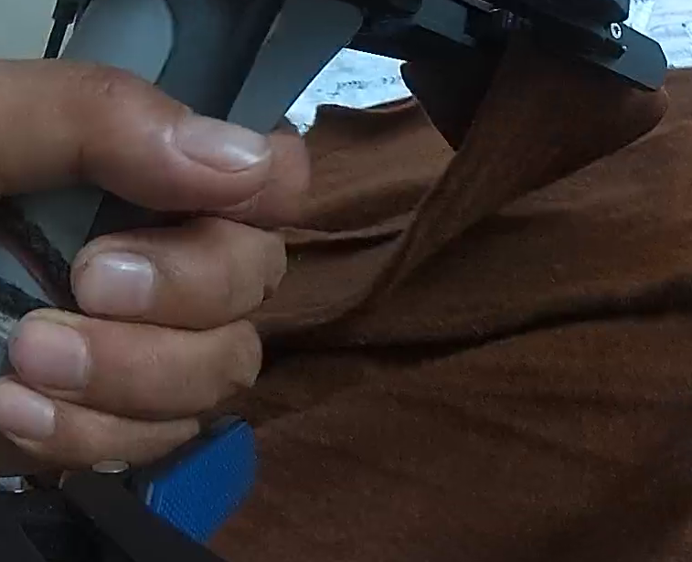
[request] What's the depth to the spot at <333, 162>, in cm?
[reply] Looks like 41.0 centimeters.
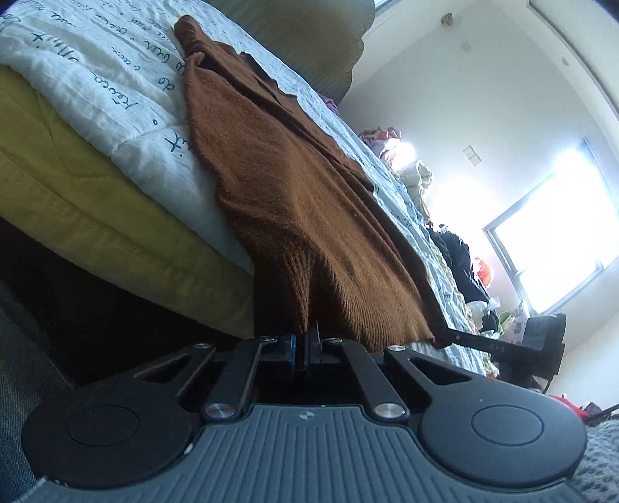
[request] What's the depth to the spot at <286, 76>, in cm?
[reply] Looks like 73.4 centimeters.
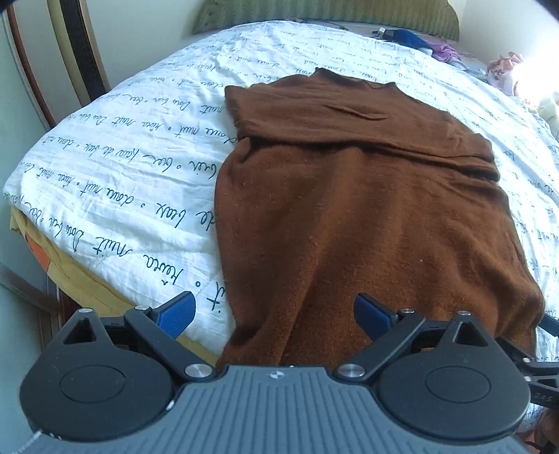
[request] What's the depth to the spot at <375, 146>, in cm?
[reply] Looks like 29.8 centimeters.
